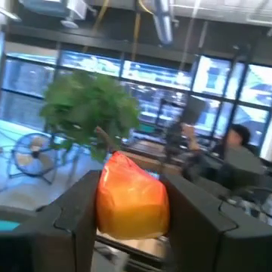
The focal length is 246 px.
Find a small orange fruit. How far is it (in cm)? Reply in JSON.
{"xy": [131, 193], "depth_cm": 8.3}
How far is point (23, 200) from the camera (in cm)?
252.3
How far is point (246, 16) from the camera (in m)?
3.813
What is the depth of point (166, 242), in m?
0.694
